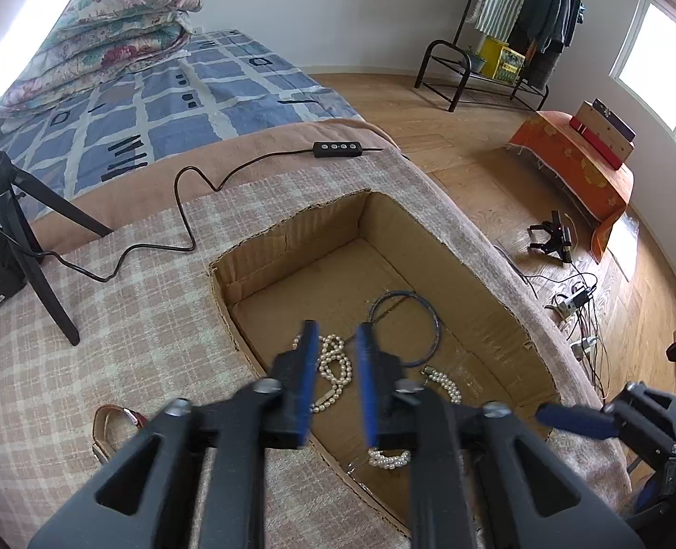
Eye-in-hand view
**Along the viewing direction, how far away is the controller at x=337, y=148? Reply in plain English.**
0.373 metres, roughly.

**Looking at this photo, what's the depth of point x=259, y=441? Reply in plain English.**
Roughly 0.061 metres.

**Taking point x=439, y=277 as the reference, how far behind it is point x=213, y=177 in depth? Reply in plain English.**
It's 0.070 metres farther away.

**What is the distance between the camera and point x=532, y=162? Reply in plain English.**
It's about 1.199 metres away.

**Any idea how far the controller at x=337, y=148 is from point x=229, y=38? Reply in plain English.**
Around 0.923 metres.

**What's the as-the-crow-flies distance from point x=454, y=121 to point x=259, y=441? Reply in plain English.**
1.642 metres or so.

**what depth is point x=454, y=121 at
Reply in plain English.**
That's 1.305 metres.

